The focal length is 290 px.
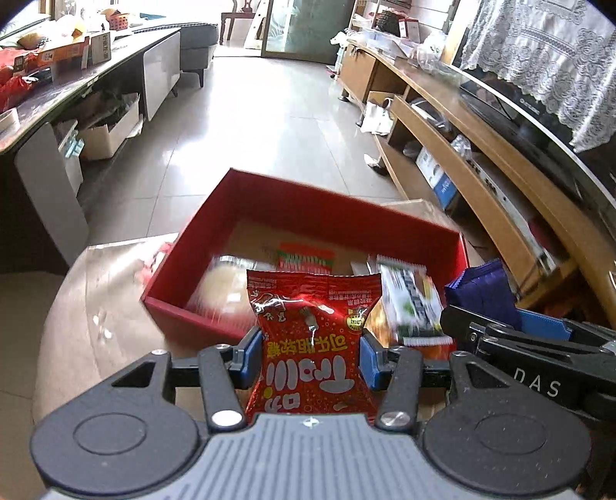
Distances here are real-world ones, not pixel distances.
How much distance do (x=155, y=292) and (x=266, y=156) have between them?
2.741 feet

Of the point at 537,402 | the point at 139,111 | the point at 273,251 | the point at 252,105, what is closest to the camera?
the point at 537,402

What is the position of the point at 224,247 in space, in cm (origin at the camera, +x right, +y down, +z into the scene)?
(-9.6, -2.2, 31.0)

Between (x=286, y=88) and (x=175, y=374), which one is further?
(x=286, y=88)

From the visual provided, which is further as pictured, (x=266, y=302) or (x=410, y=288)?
(x=410, y=288)

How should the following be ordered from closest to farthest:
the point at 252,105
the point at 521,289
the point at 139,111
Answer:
the point at 521,289 → the point at 139,111 → the point at 252,105

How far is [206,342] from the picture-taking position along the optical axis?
212mm

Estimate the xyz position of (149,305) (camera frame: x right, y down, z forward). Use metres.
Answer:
(-0.119, 0.028, 0.186)

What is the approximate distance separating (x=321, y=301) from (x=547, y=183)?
59.0 cm

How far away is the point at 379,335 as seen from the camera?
0.221m

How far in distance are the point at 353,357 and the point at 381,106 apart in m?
1.068

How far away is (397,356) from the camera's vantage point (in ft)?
0.336

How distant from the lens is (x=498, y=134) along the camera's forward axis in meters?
0.522

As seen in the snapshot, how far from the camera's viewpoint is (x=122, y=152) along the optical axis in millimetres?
636

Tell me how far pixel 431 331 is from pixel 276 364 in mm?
138

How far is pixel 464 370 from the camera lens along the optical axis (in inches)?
3.14

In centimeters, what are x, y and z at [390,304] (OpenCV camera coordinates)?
(6.3, 2.9, 21.9)

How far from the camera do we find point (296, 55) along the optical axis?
198.4 centimetres

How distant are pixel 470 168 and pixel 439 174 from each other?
0.214 m

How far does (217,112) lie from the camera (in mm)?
1100

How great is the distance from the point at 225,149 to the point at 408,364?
99.8 centimetres

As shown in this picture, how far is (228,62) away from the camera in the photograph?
1.715 meters
